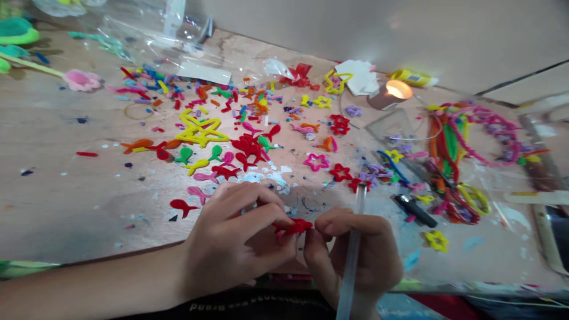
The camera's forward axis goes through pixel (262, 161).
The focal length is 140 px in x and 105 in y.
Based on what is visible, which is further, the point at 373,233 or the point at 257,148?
the point at 257,148

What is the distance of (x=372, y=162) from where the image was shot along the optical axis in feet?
0.90

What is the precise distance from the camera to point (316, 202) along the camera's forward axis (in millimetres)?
228

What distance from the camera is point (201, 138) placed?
221 millimetres

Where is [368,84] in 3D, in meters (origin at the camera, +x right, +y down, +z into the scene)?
(0.242, -0.234, 0.323)

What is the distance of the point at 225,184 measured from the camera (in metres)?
0.15

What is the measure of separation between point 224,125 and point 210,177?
0.12m

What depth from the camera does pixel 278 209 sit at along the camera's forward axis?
0.11 m

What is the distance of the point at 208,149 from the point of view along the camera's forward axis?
227 mm

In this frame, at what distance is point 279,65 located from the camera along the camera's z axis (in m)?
0.25

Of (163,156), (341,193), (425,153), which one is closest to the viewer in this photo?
(163,156)

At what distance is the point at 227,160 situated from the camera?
0.22 m

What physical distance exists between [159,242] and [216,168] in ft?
0.46

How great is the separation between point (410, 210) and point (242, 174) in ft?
0.99

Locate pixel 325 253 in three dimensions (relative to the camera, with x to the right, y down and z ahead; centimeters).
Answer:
(4.9, 9.4, 11.0)

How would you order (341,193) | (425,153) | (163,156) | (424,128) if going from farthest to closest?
(424,128)
(425,153)
(341,193)
(163,156)

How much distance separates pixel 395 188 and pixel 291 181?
0.652 feet

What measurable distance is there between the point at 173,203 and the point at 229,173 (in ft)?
0.29

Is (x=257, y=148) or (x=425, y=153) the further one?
(x=425, y=153)

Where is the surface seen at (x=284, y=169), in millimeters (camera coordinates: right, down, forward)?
(37, 16, 236)

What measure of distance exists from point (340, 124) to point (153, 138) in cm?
33.0

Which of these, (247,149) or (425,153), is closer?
(247,149)

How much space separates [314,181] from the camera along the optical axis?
0.24 metres
